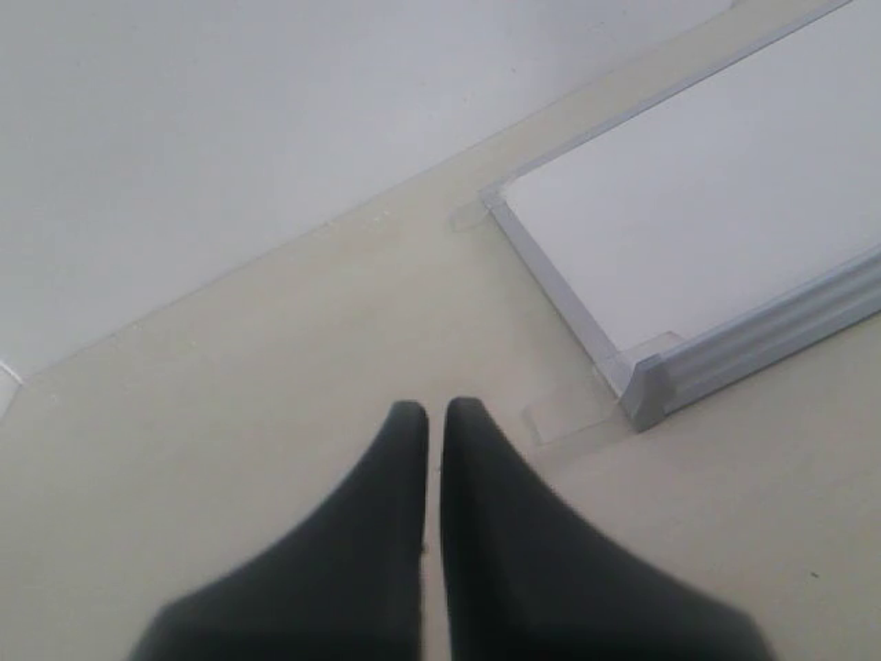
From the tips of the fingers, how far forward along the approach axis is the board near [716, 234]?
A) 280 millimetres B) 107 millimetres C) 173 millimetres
A)
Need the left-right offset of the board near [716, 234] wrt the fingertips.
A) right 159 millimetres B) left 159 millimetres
A)
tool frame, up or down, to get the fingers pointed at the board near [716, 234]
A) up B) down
B)
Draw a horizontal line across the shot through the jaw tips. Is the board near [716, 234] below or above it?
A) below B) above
B)
